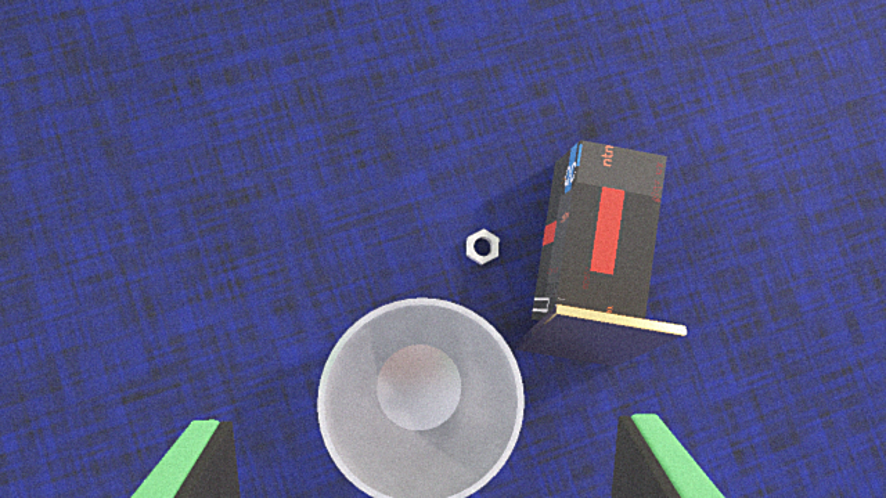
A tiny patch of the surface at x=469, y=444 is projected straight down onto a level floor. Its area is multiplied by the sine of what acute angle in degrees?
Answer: 30°.
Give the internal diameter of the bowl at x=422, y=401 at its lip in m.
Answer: 0.086 m.
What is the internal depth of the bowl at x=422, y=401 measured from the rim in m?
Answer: 0.043 m.
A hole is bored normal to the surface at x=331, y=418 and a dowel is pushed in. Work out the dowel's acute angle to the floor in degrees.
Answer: 13°.
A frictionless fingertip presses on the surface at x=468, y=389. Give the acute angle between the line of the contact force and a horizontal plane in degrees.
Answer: 41°.
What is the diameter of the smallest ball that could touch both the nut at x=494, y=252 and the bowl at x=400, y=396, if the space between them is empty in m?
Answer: 0.036 m.
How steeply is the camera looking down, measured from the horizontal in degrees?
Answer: 84°.
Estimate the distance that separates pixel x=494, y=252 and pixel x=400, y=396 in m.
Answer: 0.090 m.
